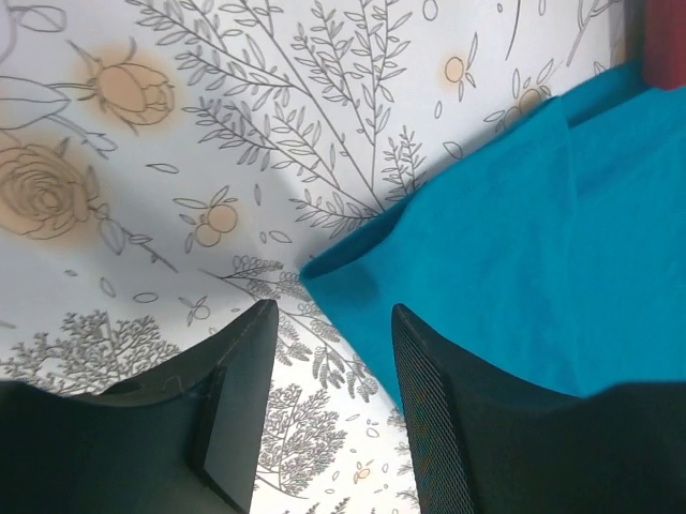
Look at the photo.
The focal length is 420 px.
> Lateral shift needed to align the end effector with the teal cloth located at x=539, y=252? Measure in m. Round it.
About 0.10 metres right, I think.
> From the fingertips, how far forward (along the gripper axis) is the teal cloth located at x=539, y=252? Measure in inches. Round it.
Looks like 2 inches.
